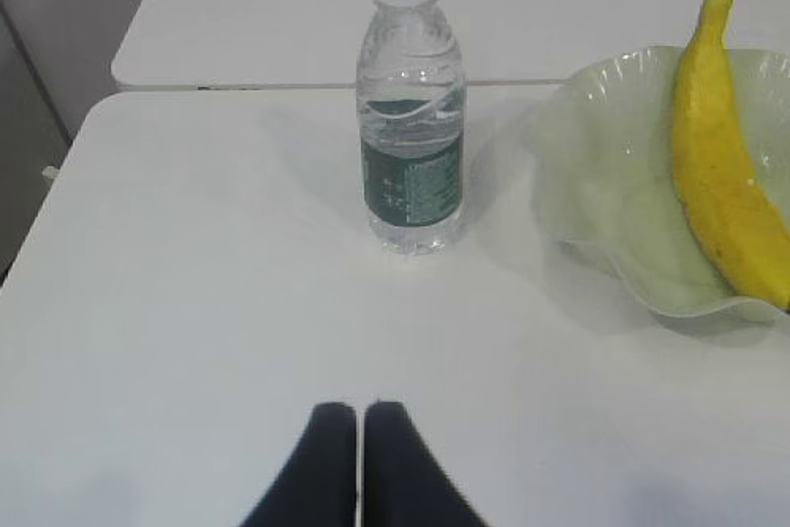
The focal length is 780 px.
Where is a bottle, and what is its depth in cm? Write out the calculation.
Pixel: (412, 83)
Edges: (357, 98), (464, 98)
Span in pixels = 464 − 357 = 107 px
True span ≈ 5.5 cm
Depth = focal length × true span / span in pixels = 780 × 5.5 / 107 = 40.1 cm
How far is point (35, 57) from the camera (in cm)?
135.8
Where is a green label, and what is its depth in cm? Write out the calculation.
Pixel: (409, 192)
Edges: (364, 185), (462, 179)
Span in pixels = √((462 − 364)² + (185 − 179)²) = 98 px
True span ≈ 5.5 cm
Depth = focal length × true span / span in pixels = 780 × 5.5 / 98 = 43.8 cm
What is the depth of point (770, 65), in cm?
47.6
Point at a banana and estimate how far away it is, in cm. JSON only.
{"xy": [740, 228], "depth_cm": 40.8}
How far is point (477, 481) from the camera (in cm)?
36.9
